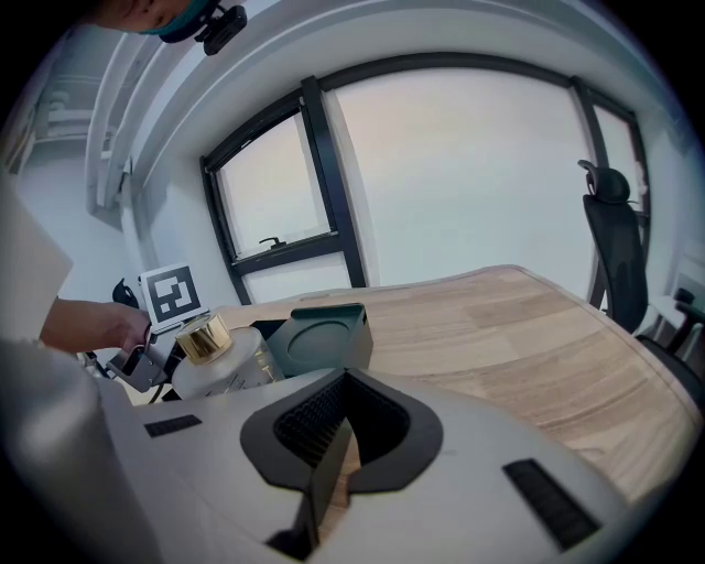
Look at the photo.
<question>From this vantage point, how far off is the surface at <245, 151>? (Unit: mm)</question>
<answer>748 millimeters</answer>
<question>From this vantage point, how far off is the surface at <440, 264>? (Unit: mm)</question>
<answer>766 millimeters</answer>
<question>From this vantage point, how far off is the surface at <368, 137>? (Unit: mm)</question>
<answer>625 millimeters</answer>
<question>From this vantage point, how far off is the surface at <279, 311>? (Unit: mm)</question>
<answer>517 millimeters</answer>
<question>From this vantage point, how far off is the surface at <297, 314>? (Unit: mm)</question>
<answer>274 millimeters</answer>
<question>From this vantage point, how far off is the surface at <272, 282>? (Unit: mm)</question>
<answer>1021 millimeters</answer>
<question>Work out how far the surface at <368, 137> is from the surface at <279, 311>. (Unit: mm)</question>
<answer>847 millimeters</answer>
